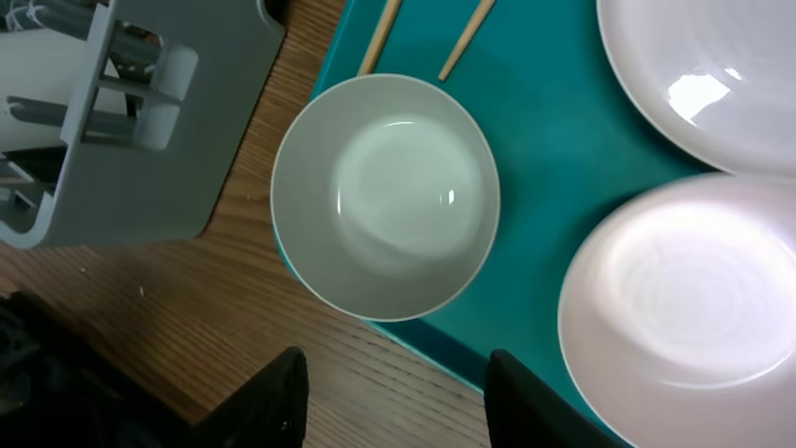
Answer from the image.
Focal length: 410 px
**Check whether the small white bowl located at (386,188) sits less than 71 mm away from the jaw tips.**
No

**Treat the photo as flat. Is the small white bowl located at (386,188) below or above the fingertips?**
Above

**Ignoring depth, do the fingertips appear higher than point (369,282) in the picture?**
No

